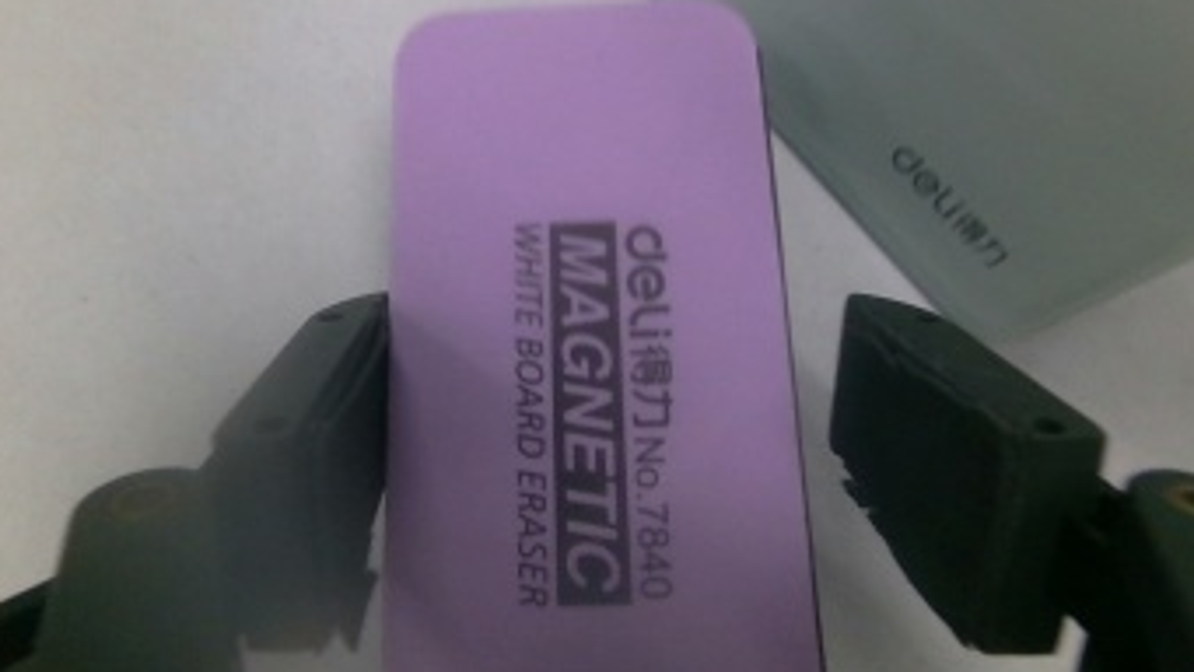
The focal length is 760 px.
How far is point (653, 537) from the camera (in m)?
0.09
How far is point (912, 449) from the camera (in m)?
0.08
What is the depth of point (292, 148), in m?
0.13
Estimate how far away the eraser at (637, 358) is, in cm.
9.0
